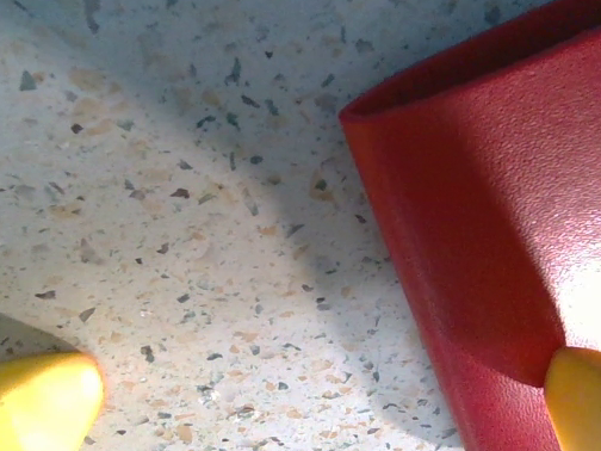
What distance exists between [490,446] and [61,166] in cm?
10.4

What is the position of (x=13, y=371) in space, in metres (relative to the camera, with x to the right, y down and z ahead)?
(-0.048, 0.024, 0.079)

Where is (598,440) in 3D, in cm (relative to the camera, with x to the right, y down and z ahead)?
(5.0, 3.6, 7.9)

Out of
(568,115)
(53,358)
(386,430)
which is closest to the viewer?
(568,115)

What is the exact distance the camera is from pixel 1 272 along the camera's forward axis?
0.08m

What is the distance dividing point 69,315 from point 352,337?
0.179 ft

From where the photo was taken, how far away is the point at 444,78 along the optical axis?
6.9 centimetres

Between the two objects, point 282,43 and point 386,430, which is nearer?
point 282,43

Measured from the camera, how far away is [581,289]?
0.08 m

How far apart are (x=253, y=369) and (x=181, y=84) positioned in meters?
0.06

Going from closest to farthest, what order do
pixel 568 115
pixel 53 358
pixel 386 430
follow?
1. pixel 568 115
2. pixel 53 358
3. pixel 386 430

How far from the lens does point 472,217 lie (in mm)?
71

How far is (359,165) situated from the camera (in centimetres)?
7.0

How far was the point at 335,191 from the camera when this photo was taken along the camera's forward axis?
80mm

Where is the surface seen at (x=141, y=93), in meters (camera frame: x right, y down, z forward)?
(-0.023, -0.019, 0.067)

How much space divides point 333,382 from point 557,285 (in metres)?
0.05

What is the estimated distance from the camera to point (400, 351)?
0.334 ft

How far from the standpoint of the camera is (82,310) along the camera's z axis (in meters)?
0.09

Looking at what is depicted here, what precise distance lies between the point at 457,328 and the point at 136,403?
67 mm

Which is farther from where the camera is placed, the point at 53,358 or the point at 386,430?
the point at 386,430

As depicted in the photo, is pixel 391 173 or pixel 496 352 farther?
pixel 496 352

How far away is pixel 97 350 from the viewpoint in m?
0.09

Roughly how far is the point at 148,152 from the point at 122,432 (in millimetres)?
65
